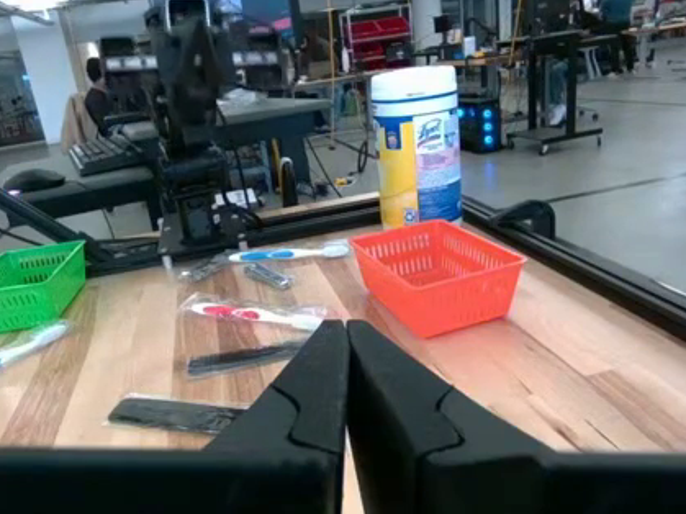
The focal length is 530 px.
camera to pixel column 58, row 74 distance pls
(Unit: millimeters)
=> 4017 millimeters
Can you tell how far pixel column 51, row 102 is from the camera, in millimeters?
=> 4059 millimeters
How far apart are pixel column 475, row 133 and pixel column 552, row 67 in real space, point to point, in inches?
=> 31.3 inches
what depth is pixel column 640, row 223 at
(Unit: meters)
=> 2.916 meters
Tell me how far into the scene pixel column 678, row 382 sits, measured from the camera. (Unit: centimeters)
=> 39.5 centimeters
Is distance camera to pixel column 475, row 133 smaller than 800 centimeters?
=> Yep
